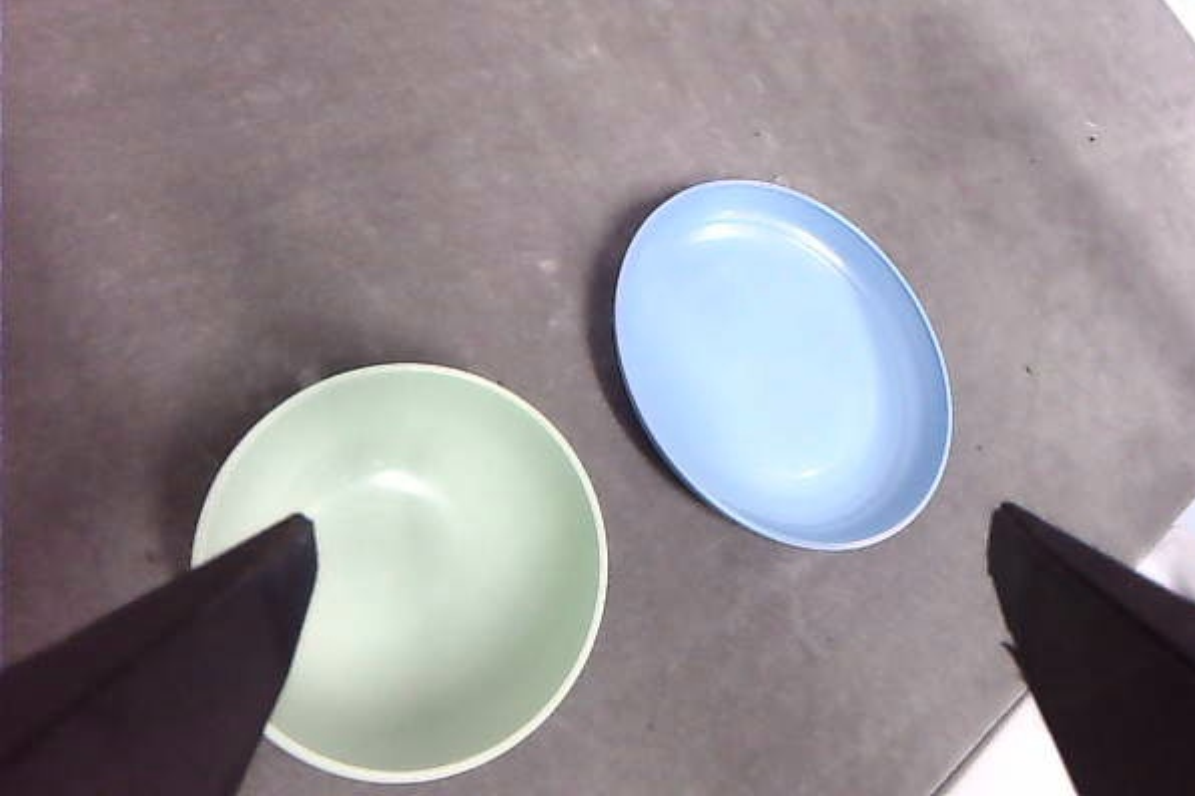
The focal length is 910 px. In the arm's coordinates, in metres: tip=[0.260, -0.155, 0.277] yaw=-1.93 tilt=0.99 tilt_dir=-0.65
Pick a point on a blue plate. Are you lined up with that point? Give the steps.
Blue plate: pixel (782, 359)
Going straight down, the gripper lands at: (389, 746)
Offset right in the picture ≈ 0.179 m
Offset up in the picture ≈ 0.198 m
Picture right, in the arm's axes = (cos(yaw), sin(yaw)) = (cos(-1.93), sin(-1.93)) = (-0.352, -0.936)
Picture up, in the arm's axes = (-sin(yaw), cos(yaw)) = (0.936, -0.352)
Move = offset right · picture right + offset up · picture up = 0.179 · (-0.352, -0.936) + 0.198 · (0.936, -0.352) = (0.122, -0.237) m
New position = tip + move = (0.260, -0.155) + (0.122, -0.237) = (0.382, -0.392) m
Distance to move = √(0.122² + (-0.237)²) = 0.267 m
Lined up (within 0.02 m)? 0.267 ≥ 0.02, so no
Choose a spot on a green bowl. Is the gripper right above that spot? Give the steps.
Green bowl: pixel (452, 624)
Going straight down, the gripper lands at: (389, 746)
Offset right in the picture ≈ 0.021 m
Offset up in the picture ≈ 0.047 m
Picture right, in the arm's axes = (cos(yaw), sin(yaw)) = (cos(-1.93), sin(-1.93)) = (-0.352, -0.936)
Picture up, in the arm's axes = (-sin(yaw), cos(yaw)) = (0.936, -0.352)
Move = offset right · picture right + offset up · picture up = 0.021 · (-0.352, -0.936) + 0.047 · (0.936, -0.352) = (0.037, -0.036) m
New position = tip + move = (0.260, -0.155) + (0.037, -0.036) = (0.297, -0.191) m
Distance to move = √(0.037² + (-0.036)²) = 0.052 m
Lined up (within 0.02 m)? 0.052 ≥ 0.02, so no
